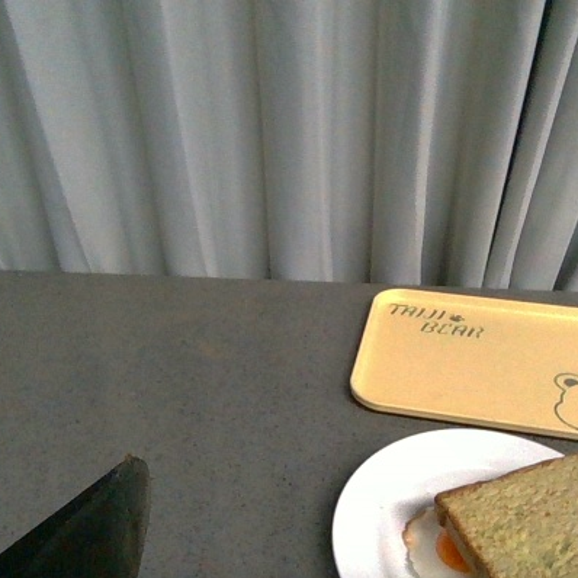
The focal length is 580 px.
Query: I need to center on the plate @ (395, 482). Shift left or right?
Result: right
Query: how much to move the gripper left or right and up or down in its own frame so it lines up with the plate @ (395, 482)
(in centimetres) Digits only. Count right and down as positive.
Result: [4.0, 21.1]
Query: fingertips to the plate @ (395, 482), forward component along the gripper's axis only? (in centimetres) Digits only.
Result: 23.1
